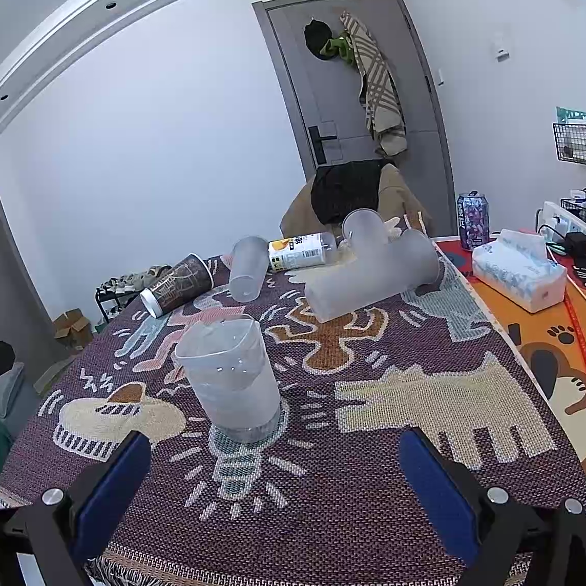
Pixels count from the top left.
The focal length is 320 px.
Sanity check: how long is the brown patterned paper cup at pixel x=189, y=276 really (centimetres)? 14.5
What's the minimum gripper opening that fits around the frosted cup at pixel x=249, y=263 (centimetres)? 6.5
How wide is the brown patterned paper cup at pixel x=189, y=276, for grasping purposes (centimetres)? 7.3
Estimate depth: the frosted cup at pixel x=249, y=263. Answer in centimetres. 56.9
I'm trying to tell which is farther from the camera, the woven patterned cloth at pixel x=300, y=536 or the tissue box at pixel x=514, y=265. tissue box
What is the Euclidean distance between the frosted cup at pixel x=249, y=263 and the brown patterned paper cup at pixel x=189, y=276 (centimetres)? 12.6
